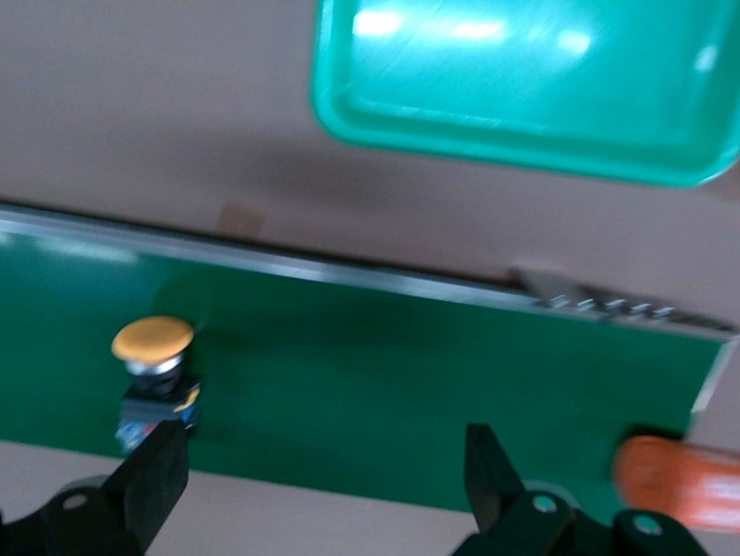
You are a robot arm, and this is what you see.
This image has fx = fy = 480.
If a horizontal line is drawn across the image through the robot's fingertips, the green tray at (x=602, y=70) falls above it.
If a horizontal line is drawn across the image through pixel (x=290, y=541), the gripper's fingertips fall above it.
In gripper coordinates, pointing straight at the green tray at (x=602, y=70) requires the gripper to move up.
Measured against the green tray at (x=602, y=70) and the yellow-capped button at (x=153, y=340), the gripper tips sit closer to the yellow-capped button.
